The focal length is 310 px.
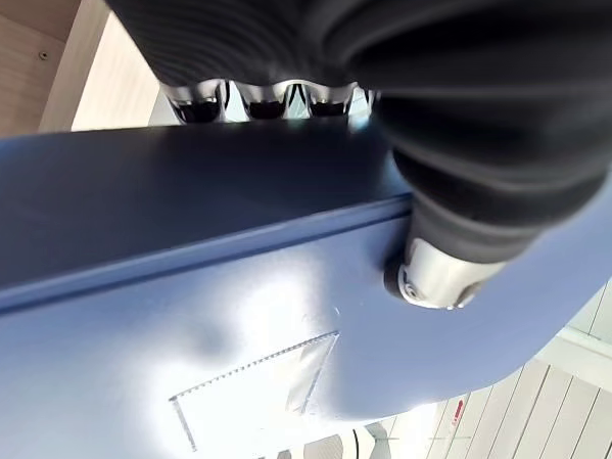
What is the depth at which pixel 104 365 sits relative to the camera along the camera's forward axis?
0.078 m

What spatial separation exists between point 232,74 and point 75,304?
62mm

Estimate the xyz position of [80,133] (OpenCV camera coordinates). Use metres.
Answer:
(-0.067, -0.028, 0.094)

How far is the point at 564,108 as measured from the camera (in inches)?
1.64

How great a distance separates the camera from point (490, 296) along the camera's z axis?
12.6cm

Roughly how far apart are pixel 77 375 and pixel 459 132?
0.101 metres

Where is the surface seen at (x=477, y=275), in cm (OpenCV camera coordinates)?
(4.2, 1.1, 7.4)

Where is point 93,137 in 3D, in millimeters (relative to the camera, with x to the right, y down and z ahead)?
(-62, -27, 93)

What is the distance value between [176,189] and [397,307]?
79 mm

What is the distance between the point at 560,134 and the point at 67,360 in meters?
0.107

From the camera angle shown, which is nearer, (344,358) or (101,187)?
(101,187)

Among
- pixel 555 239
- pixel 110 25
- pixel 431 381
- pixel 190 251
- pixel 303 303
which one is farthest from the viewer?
pixel 110 25

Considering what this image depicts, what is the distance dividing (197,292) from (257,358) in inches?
1.53

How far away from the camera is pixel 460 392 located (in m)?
0.222

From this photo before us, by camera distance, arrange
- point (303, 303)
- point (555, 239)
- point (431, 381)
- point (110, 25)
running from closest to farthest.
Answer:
point (303, 303), point (555, 239), point (431, 381), point (110, 25)

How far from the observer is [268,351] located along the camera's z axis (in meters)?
0.098

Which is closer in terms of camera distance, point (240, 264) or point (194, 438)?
point (240, 264)

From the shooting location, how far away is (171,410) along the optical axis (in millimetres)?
102

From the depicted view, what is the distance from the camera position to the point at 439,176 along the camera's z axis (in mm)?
60

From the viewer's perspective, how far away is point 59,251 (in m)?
0.062

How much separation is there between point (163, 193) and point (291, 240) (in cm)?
3.3

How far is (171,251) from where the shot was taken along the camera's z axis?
6.4cm
